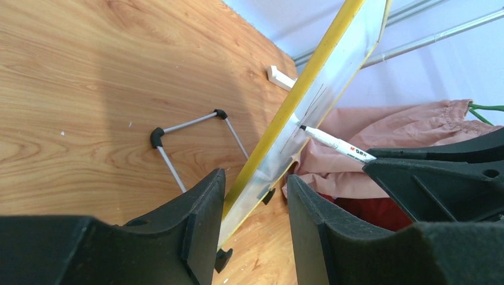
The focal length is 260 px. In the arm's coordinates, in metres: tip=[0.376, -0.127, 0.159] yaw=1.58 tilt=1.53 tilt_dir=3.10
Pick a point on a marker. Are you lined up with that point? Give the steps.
Marker: pixel (342, 146)
Going straight down, the gripper lands at: (255, 177)
Offset right in the picture ~ 0.062 m
Offset up in the picture ~ 0.045 m
Picture right, in the arm's axes = (cos(yaw), sin(yaw)) = (cos(1.58), sin(1.58)) = (-0.009, 1.000)
Picture up, in the arm's axes = (-sin(yaw), cos(yaw)) = (-1.000, -0.009)
Move = offset right * picture right + offset up * picture up = 0.062 * (-0.009, 1.000) + 0.045 * (-1.000, -0.009) = (-0.046, 0.062) m
Target = tip + move = (0.376, -0.127) + (-0.046, 0.062) = (0.330, -0.065) m
Length of the move = sqrt((-0.046)**2 + 0.062**2) = 0.077 m
Lined up (within 0.02 m)? 0.077 >= 0.02, so no
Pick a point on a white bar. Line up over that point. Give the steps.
White bar: pixel (160, 148)
Going straight down, the gripper lands at: (255, 177)
Offset right in the picture ~ 0.020 m, ignoring height (the point only appears left of the landing spot because of the viewpoint)
Offset up in the picture ~ 0.088 m
Picture right, in the arm's axes = (cos(yaw), sin(yaw)) = (cos(1.58), sin(1.58)) = (-0.009, 1.000)
Picture up, in the arm's axes = (-sin(yaw), cos(yaw)) = (-1.000, -0.009)
Move = offset right * picture right + offset up * picture up = 0.020 * (-0.009, 1.000) + 0.088 * (-1.000, -0.009) = (-0.088, 0.019) m
Target = tip + move = (0.376, -0.127) + (-0.088, 0.019) = (0.288, -0.108) m
Length of the move = sqrt((-0.088)**2 + 0.019**2) = 0.090 m
Already lined up (within 0.02 m)? 0.090 >= 0.02, so no
